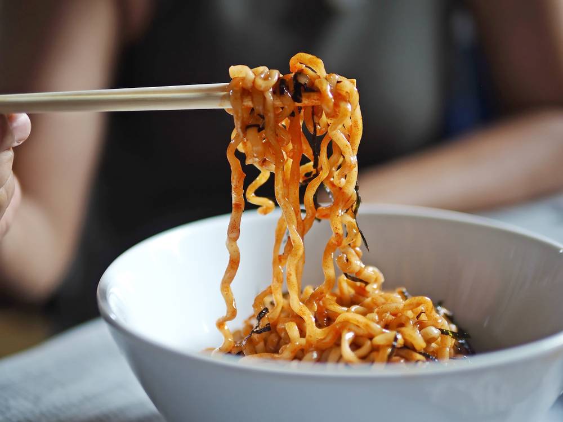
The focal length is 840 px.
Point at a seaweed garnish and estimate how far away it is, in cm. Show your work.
Position in the image: (356, 213)
Edges: (356, 182), (368, 251)
Size in pixels = √((368 − 356)² + (251 − 182)²) = 70 px
Real size ≈ 2.5 cm
Distance from the camera = focal length × real size ÷ size in pixels = 840 × 2.5 ÷ 70 = 30.0 cm
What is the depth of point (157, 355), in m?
0.227
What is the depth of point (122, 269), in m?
0.277
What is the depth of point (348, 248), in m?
0.294
